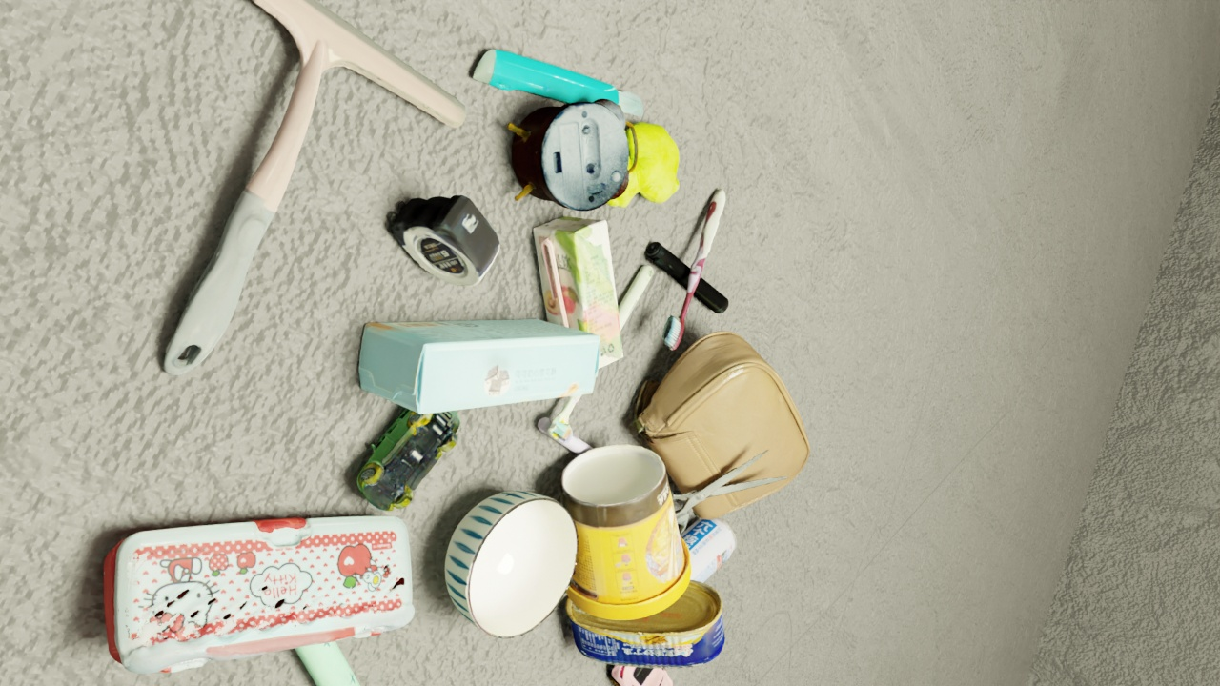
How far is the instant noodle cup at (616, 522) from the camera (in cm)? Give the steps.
Edges: (624, 444), (624, 620)
Actual size ≈ 15.6 cm
Size in pixels = 620 - 444 = 176 px
Focal length ≈ 870 px
Depth = focal length * actual size / size in pixels = 870 * 15.6 / 176 = 77.1 cm
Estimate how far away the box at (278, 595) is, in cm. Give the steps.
Edges: (104, 607), (411, 578)
Actual size ≈ 20.0 cm
Size in pixels = sqrt((411 - 104)^2 + (607 - 578)^2) = 308 px
Depth = focal length * actual size / size in pixels = 870 * 20.0 / 308 = 56.5 cm
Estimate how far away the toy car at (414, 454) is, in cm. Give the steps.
Edges: (453, 412), (377, 508)
Actual size ≈ 9.0 cm
Size in pixels = sqrt((453 - 377)^2 + (508 - 412)^2) = 122 px
Depth = focal length * actual size / size in pixels = 870 * 9.0 / 122 = 64.2 cm
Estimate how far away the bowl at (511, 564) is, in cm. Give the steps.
Edges: (510, 491), (510, 637)
Actual size ≈ 11.9 cm
Size in pixels = 637 - 491 = 146 px
Depth = focal length * actual size / size in pixels = 870 * 11.9 / 146 = 70.9 cm
